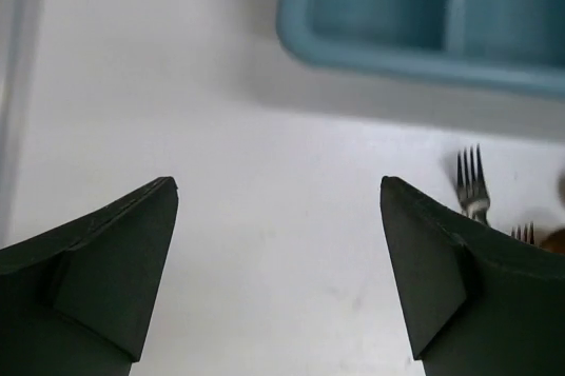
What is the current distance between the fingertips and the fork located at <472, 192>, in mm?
264 millimetres.
